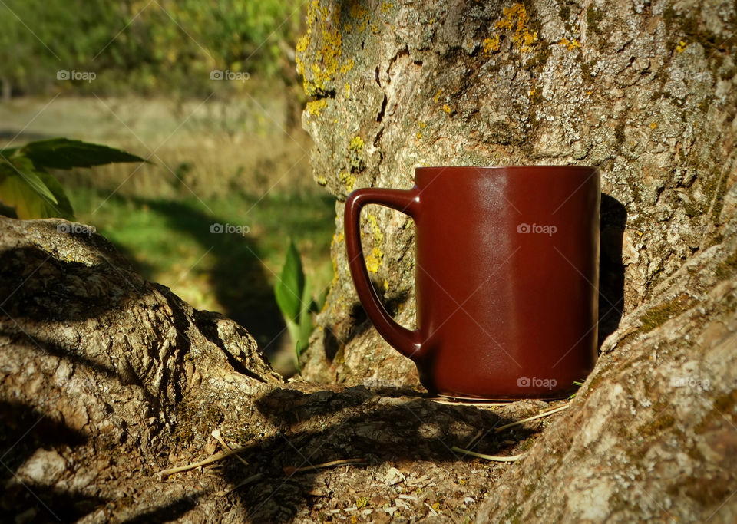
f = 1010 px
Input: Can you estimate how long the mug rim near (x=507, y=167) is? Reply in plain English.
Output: Roughly 7.8 cm.
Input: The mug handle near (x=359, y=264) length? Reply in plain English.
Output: 7.5 cm end to end.
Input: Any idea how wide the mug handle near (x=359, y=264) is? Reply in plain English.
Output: The mug handle near (x=359, y=264): about 3.7 cm.
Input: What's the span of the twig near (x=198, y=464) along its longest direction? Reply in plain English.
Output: 3.6 cm end to end.
